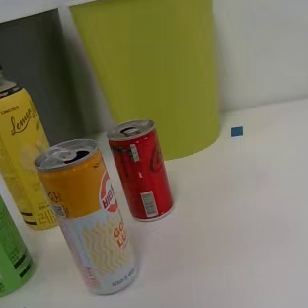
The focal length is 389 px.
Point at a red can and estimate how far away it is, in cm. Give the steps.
Pixel: (142, 170)
Edges: (127, 122), (157, 219)
Size in the image = sqrt((157 - 127)**2 + (219 - 122)**2) = 102 px
Actual size ~ 11.3 cm
Distance = focal length * actual size / size in the image = 389 * 11.3 / 102 = 43.1 cm
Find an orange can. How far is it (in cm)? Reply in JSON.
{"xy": [90, 217], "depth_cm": 31.0}
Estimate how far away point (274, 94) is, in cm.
68.8
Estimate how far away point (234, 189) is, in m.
0.466
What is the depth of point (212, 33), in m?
0.534
